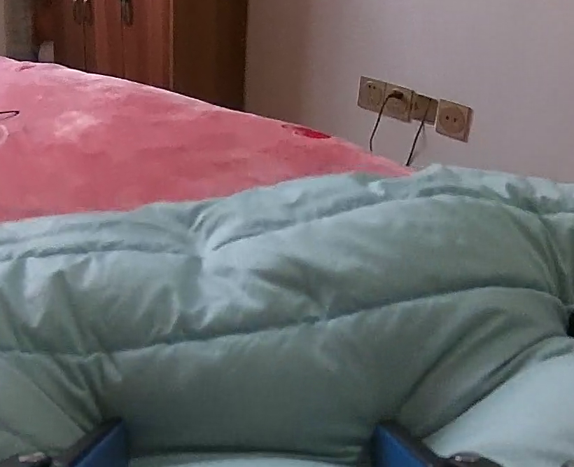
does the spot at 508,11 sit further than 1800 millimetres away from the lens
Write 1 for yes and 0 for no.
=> 0
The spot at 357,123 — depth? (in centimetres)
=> About 135.5 centimetres.
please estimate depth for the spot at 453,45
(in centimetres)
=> About 110.2 centimetres.
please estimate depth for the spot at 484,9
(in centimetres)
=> About 101.9 centimetres.
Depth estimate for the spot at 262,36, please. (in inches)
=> About 57.9 inches.
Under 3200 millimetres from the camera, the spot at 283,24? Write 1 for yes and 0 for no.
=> 1
